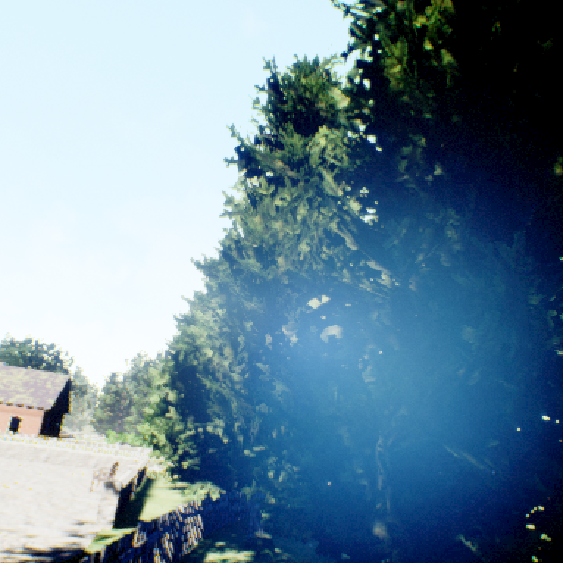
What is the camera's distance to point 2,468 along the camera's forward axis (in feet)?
60.8

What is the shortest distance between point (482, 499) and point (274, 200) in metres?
8.74

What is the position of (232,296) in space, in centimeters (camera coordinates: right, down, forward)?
(-123, 40, 1181)

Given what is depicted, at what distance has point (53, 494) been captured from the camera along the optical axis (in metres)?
13.8

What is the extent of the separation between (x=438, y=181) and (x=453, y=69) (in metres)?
1.37

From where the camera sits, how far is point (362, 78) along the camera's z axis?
5.76 meters

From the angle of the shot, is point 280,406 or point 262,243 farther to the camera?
point 262,243

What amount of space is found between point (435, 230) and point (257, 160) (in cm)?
940

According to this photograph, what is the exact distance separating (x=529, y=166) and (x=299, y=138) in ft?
27.2

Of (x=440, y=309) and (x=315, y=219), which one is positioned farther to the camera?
(x=315, y=219)

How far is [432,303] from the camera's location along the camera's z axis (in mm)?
4678

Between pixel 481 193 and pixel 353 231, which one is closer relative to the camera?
pixel 481 193

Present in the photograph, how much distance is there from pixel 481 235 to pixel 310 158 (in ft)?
24.1

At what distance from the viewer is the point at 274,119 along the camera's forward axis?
14369mm

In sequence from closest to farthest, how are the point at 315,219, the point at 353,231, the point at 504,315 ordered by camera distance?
the point at 504,315, the point at 353,231, the point at 315,219

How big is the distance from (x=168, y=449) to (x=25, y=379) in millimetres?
50817

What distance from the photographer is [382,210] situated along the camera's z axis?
620 centimetres

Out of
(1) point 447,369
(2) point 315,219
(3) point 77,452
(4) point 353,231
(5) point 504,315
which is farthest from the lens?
(3) point 77,452

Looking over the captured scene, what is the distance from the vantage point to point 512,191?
226 inches

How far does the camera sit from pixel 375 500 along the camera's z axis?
3.88 meters

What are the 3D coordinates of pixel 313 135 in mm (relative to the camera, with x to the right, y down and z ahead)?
(926, -4207, 14211)

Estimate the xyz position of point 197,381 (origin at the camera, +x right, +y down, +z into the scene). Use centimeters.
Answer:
(-196, 235, 1077)

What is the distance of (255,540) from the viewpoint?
10.3m
